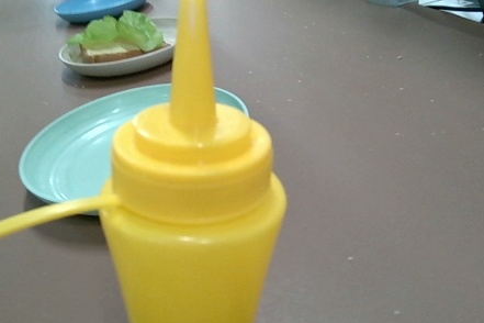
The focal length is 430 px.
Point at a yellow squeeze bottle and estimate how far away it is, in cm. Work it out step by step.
Position in the image: (192, 225)
Edge pixels: (114, 199), (277, 235)
Size in pixels = sqrt((277 - 114)^2 + (235 - 199)^2) = 167 px
True size ≈ 3.1 cm
Distance from the camera = focal length * true size / size in pixels = 430 * 3.1 / 167 = 8.0 cm
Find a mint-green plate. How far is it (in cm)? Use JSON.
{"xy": [66, 162], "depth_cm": 38.2}
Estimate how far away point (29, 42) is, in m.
0.78
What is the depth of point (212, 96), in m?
0.07
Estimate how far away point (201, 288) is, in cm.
8.0
